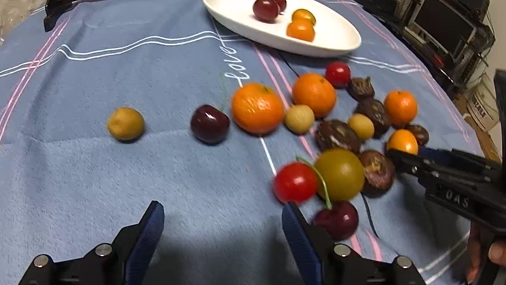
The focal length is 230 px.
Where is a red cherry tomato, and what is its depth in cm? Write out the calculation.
Location: (295, 182)
Opposite edges: (274, 194), (315, 172)
Size in the image = sqrt((315 - 274)**2 + (194 - 172)**2) = 47 px
Physical size ~ 2.9 cm
Distance from the camera = focal length * physical size / size in the image = 230 * 2.9 / 47 = 14.2 cm
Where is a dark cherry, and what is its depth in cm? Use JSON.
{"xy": [338, 220], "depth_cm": 12.0}
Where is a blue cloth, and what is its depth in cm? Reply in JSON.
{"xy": [238, 65], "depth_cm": 23.7}
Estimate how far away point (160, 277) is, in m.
0.11
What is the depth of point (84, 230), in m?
0.12
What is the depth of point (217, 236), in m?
0.13
